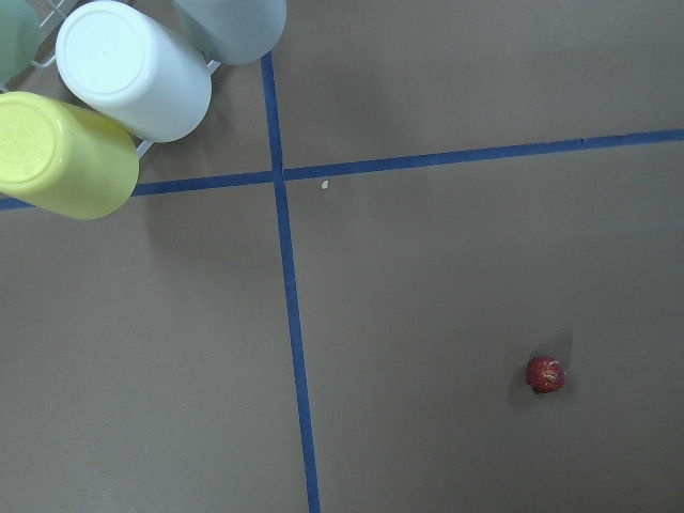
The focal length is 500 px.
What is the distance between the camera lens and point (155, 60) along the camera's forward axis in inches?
10.71

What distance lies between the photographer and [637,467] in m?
0.436

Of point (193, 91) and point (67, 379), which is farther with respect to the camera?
point (67, 379)

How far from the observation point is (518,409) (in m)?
0.433

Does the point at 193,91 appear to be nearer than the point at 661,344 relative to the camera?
Yes

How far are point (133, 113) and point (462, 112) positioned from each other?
0.874ft

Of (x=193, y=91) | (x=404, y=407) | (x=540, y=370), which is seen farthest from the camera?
(x=404, y=407)

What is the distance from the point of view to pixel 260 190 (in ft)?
1.398

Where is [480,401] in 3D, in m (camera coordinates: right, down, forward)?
(0.120, 0.123, 0.433)

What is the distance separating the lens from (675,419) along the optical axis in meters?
0.435

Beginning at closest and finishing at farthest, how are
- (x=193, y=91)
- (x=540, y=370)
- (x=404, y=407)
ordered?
(x=193, y=91)
(x=540, y=370)
(x=404, y=407)

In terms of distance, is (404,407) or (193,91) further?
(404,407)

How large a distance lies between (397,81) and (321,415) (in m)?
0.294

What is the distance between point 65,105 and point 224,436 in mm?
288

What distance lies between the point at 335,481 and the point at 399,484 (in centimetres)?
5.6

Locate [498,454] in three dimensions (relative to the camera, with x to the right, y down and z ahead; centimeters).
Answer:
(13.6, 17.1, 43.4)

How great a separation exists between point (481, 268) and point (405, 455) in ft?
0.576

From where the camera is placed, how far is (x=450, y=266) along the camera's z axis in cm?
43.0

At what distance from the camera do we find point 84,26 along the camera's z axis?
26.6cm

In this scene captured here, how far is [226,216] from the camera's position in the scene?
0.426 metres

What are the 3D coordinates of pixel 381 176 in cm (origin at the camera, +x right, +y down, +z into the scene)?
(3.3, -7.1, 42.7)

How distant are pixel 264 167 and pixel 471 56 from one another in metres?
0.201

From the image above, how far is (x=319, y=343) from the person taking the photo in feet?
1.410
